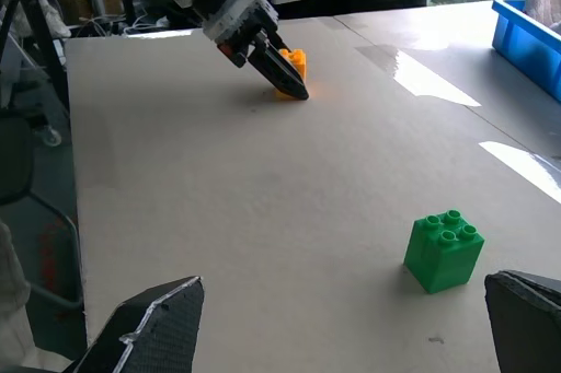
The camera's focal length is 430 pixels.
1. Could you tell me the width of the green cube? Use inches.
2.0
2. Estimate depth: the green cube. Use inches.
9.6
